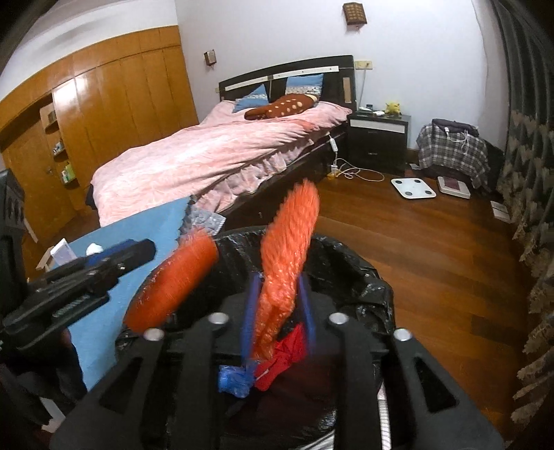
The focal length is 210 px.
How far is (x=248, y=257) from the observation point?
0.356m

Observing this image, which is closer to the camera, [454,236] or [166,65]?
[454,236]

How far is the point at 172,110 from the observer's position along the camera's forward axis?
278.6cm

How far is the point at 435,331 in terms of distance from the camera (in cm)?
54.5

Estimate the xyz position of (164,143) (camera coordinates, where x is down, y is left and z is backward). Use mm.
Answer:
(-722, 972, -1534)

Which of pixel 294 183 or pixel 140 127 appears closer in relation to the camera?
pixel 294 183

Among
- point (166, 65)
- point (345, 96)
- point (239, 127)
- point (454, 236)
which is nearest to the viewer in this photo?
point (454, 236)

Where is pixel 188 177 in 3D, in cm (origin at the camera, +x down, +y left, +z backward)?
(-20.5, 37.1, -80.4)

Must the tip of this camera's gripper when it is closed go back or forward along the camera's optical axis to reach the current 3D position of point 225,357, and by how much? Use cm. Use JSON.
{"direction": "back", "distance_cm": 6.6}

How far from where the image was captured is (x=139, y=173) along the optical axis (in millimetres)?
765

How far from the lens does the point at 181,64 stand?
2.510 metres

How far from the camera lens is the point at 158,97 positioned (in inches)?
98.25

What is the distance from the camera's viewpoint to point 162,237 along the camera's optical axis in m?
0.421

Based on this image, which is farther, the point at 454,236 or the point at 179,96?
the point at 179,96

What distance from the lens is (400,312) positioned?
0.659 m

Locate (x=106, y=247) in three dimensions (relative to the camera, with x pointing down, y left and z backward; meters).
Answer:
(0.055, 0.463, -0.430)

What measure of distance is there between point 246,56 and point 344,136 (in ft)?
5.543

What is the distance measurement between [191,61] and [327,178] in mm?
3083

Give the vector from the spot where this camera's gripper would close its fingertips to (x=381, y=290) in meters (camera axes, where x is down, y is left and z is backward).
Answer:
(0.032, -0.111, -0.073)

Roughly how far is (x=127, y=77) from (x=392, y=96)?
3.446 m

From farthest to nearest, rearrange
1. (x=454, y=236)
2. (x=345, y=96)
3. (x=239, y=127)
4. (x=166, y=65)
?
(x=166, y=65), (x=345, y=96), (x=239, y=127), (x=454, y=236)

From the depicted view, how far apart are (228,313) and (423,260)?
1.026m

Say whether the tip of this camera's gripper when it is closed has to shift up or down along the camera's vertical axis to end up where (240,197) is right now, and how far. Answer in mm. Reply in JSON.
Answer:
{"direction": "up", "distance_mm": 179}

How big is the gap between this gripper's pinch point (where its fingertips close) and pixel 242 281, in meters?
0.245

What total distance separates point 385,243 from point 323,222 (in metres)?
0.371

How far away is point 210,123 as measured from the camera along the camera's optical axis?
2.092 m

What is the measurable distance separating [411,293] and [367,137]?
1.245 meters
